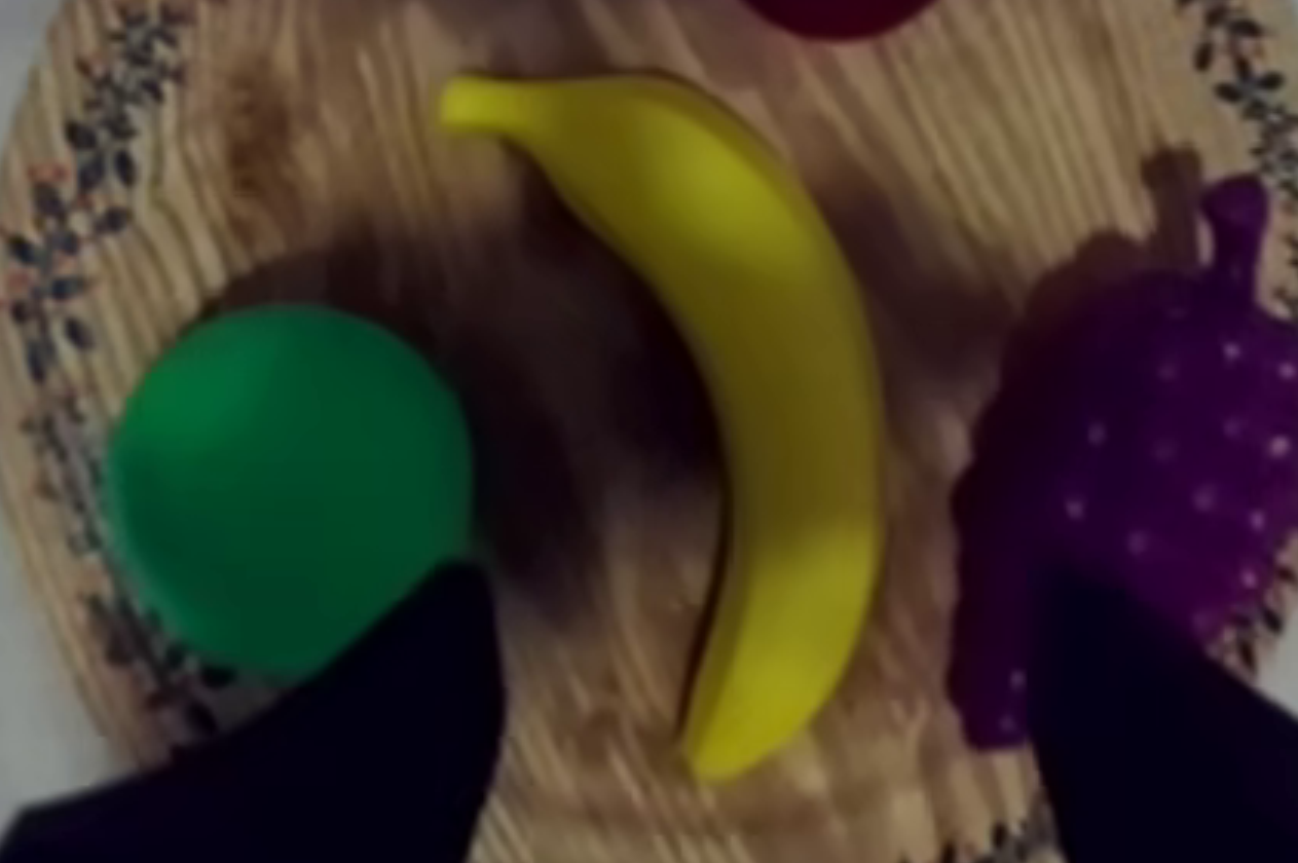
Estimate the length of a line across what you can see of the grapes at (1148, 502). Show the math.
Real size ≈ 7.4 cm
Edge pixels: (1022, 354), (1248, 618)
Size in the image = √((1248 − 1022)² + (618 − 354)²) = 348 px
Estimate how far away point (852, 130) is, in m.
0.242
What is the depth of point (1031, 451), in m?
0.234
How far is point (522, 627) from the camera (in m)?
0.237
